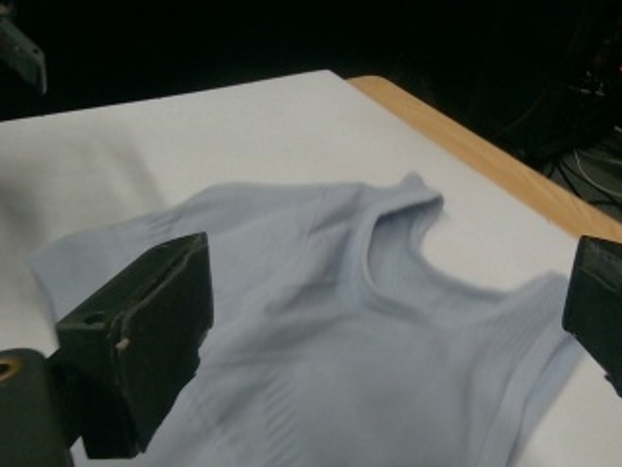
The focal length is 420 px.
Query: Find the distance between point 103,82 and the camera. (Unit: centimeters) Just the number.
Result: 66.1
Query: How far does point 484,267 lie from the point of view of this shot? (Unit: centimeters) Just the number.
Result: 34.0
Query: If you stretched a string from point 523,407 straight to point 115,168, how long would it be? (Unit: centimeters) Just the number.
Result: 40.4
